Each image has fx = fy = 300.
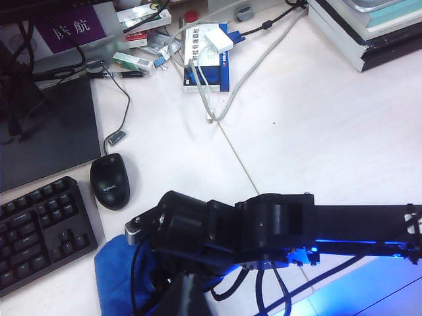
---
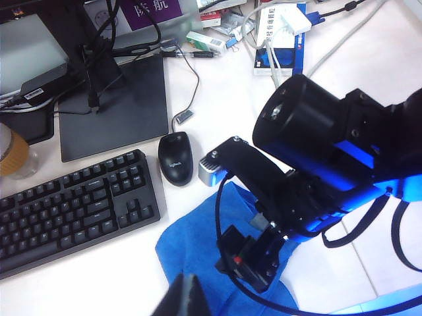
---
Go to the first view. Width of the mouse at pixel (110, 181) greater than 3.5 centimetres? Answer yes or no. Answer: yes
